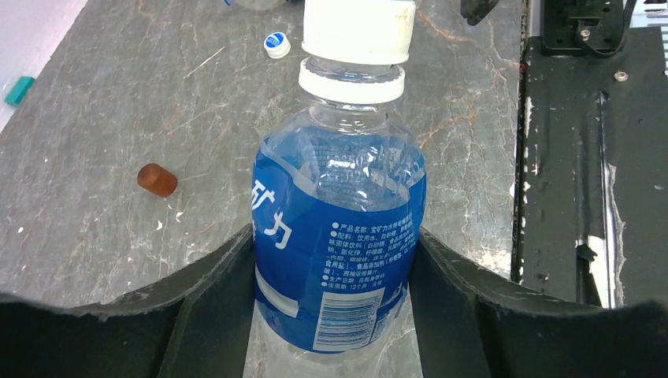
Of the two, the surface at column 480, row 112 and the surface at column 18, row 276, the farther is the surface at column 18, row 276.
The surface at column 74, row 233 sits 39.3 cm from the camera.
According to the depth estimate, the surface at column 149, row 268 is 35.0 cm from the camera.
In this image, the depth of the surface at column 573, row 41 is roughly 33.0 cm.
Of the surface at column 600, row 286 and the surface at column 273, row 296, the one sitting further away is the surface at column 600, row 286.
